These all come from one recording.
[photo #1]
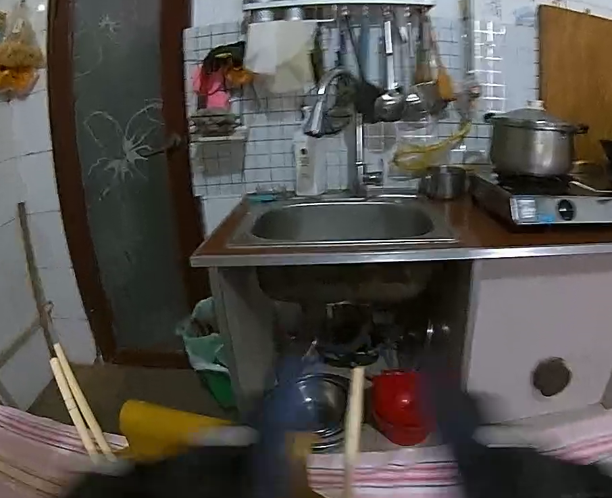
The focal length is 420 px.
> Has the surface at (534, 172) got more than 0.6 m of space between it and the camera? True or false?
true
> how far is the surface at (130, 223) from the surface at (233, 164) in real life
roughly 0.50 m
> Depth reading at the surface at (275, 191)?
roughly 1.41 m
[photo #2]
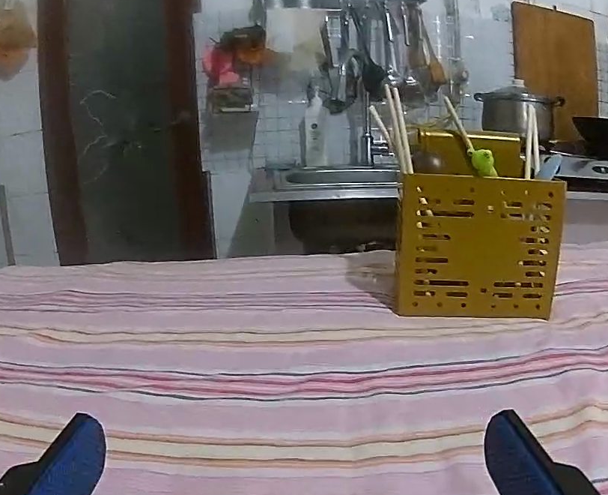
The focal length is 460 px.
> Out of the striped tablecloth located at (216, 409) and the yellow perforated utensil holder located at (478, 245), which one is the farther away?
the yellow perforated utensil holder
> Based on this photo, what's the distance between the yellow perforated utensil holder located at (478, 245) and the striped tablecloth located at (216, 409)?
roughly 0.26 m
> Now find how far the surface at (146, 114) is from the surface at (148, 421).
roughly 1.56 m
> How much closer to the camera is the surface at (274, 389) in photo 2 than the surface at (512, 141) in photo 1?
0.66 m
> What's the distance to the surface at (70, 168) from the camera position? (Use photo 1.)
roughly 1.47 m
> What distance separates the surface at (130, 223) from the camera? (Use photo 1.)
roughly 1.54 m
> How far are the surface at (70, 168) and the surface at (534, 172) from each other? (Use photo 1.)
roughly 1.64 m
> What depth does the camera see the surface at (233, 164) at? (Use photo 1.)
roughly 1.40 m
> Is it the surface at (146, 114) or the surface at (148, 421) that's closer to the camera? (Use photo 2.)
the surface at (148, 421)
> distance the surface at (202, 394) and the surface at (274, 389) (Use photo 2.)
roughly 0.05 m
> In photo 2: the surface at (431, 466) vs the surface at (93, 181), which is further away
the surface at (93, 181)
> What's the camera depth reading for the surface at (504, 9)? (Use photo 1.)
roughly 1.15 m
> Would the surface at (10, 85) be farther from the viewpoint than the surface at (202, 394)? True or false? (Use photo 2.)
true
